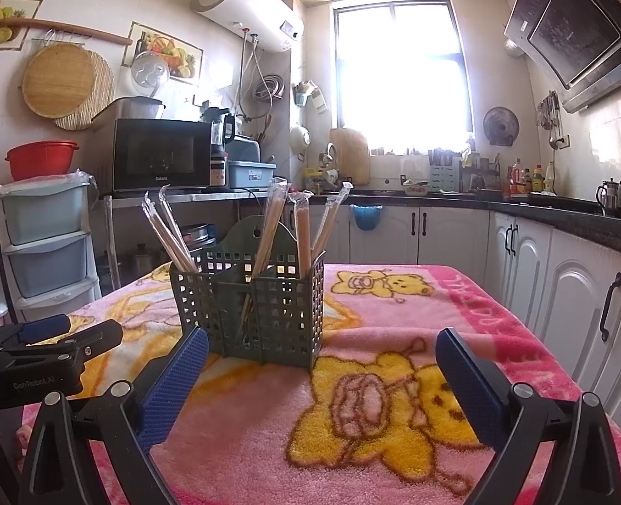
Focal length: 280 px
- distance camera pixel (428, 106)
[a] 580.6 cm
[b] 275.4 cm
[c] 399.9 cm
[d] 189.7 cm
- d
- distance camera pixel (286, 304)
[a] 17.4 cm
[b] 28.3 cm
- b
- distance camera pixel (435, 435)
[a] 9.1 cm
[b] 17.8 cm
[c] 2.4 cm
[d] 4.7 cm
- b
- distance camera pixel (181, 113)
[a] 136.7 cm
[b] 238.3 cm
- a
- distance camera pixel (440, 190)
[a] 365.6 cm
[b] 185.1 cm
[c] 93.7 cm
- b
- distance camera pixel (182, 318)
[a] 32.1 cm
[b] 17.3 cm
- a
